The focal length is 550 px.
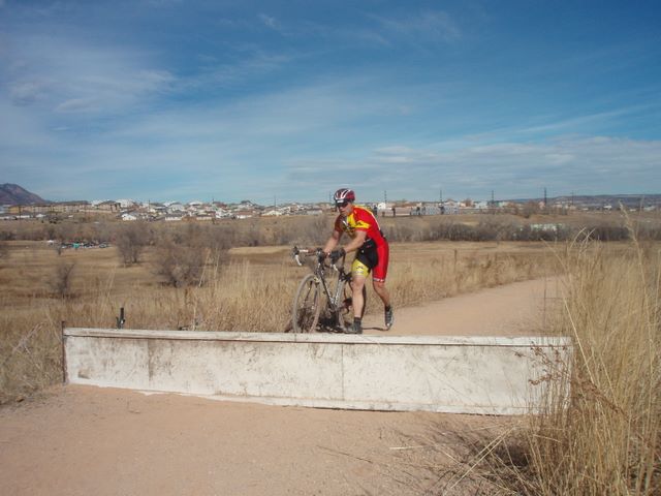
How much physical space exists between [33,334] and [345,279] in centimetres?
451

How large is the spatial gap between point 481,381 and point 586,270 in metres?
1.61

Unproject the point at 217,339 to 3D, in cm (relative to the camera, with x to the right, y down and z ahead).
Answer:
(-122, 98, 592)

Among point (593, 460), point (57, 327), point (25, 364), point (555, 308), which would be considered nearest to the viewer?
point (593, 460)

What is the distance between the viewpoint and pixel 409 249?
3903 cm

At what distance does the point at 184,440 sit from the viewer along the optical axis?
4.74 metres

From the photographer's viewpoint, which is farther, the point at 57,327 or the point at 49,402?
the point at 57,327

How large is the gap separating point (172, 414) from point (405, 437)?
227 cm

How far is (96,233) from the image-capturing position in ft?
169

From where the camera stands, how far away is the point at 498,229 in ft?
147

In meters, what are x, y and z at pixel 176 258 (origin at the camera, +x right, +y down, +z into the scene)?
(-6.78, 0.48, 24.14)

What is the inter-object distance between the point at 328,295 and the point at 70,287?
17116mm

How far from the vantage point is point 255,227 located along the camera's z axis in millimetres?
52688

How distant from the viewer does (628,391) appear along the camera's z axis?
3.47 metres

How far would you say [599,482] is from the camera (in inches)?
119

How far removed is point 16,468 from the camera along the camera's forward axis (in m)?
4.35

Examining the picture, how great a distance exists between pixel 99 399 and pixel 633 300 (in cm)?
533

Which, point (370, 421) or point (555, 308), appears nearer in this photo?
point (370, 421)

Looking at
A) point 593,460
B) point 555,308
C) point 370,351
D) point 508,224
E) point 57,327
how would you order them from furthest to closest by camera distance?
1. point 508,224
2. point 555,308
3. point 57,327
4. point 370,351
5. point 593,460

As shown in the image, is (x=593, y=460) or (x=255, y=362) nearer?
(x=593, y=460)

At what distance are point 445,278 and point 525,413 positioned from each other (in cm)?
867

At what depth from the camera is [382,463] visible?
423 cm

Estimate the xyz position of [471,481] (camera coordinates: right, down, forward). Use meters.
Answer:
(0.99, 1.63, 3.86)
